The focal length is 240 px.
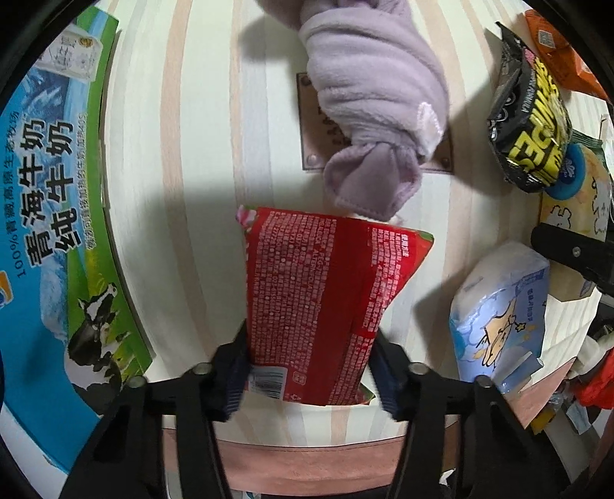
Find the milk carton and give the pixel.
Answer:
(57, 215)

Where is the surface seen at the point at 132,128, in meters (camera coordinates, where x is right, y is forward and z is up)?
(-0.082, 0.073, 0.062)

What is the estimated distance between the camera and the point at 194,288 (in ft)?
0.32

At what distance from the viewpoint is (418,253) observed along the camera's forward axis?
0.08 metres

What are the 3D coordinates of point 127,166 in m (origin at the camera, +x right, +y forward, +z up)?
(-0.086, 0.079, 0.044)

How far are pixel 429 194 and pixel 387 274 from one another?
0.04 metres

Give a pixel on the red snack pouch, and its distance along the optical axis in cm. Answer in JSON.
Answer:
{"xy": [326, 299], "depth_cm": 8.1}

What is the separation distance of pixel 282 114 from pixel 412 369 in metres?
0.11

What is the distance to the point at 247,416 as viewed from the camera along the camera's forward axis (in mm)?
143

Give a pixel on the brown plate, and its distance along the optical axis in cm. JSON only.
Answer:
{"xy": [307, 126], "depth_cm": 7.7}

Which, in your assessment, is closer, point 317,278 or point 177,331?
point 317,278

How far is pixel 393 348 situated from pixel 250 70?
0.418 feet

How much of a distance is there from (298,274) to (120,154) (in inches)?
4.09

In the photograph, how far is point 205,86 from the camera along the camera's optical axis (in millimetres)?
69

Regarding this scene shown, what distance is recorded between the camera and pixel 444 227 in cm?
9.0

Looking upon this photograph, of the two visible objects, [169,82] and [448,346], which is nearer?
[169,82]

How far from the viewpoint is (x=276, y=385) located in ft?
0.32

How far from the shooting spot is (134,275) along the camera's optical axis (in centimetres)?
9.8

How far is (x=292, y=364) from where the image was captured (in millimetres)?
92

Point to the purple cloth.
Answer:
[380,96]
